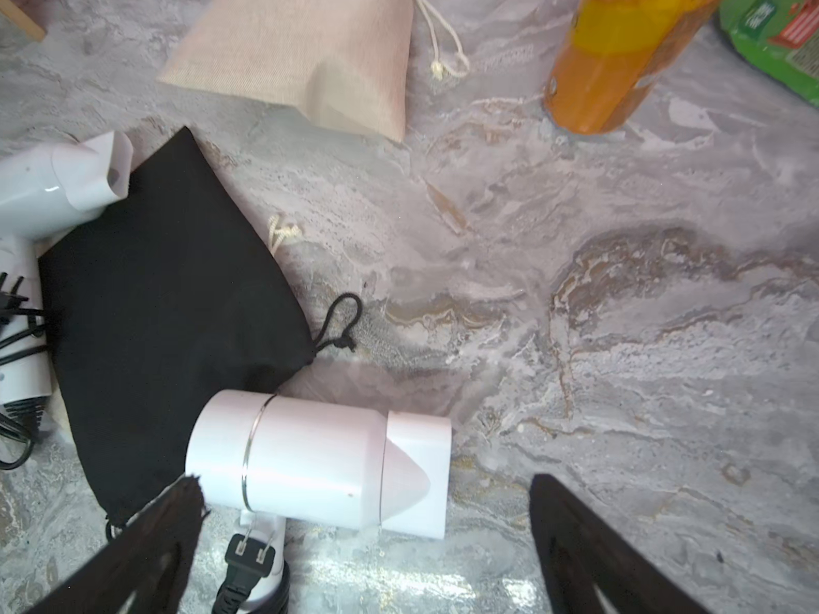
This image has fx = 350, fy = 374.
Input: If the beige cloth drawstring pouch located at (313, 52) were nudged slightly to the left from the camera's view, would the beige cloth drawstring pouch located at (313, 52) and the white plastic hair dryer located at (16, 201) end up further apart or closer together?
Output: closer together
Input: When the wrist drifts right in the image from above the black pouch located at (175, 317), is it going away from or toward the white plastic hair dryer?
Output: away from
Input: If the image is read out row by row starting from the top, is the white plastic hair dryer reached before the beige cloth drawstring pouch located at (313, 52)?
Output: no
Input: Scanning this photo from top to bottom, which of the white plastic hair dryer or the beige cloth drawstring pouch located at (313, 52) do you reach last?
Output: the white plastic hair dryer
